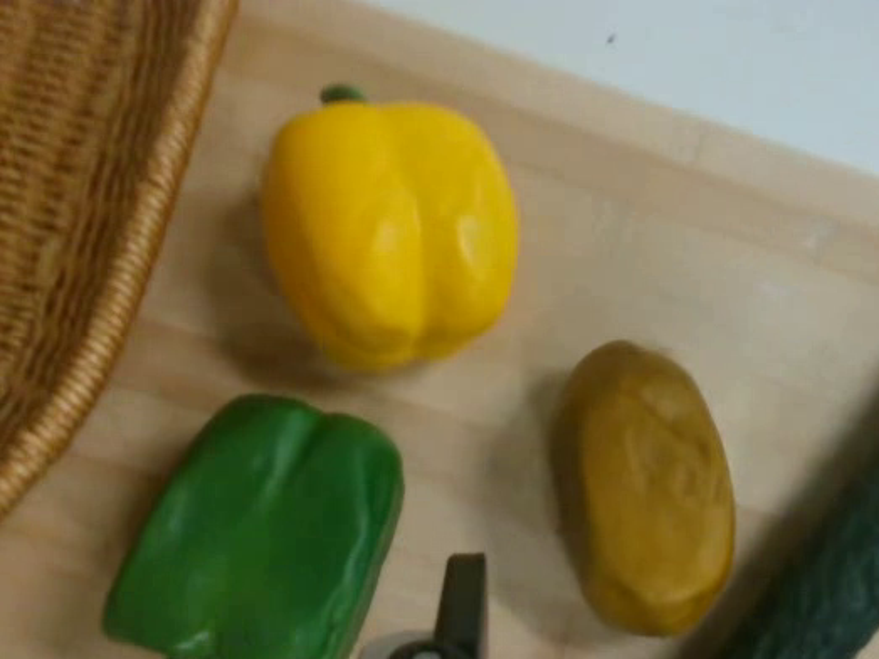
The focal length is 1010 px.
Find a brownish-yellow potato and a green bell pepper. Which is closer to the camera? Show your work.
Brownish-yellow potato: at (641, 466), depth: about 29.6 cm
Green bell pepper: at (252, 570), depth: about 26.5 cm
Compare the depths: 26.5 < 29.6
Answer: green bell pepper
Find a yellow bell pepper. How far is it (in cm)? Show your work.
Location: (390, 219)
Edge pixels: (360, 96), (421, 358)
Size in the image = sqrt((421 - 360)^2 + (358 - 96)^2) = 269 px
True size: about 7.8 cm
Depth = focal length * true size / size in the image = 1010 * 7.8 / 269 = 29.3 cm
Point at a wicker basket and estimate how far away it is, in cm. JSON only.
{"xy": [103, 76], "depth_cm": 34.5}
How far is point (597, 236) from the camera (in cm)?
36.4
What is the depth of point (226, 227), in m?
0.343
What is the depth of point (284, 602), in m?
0.263
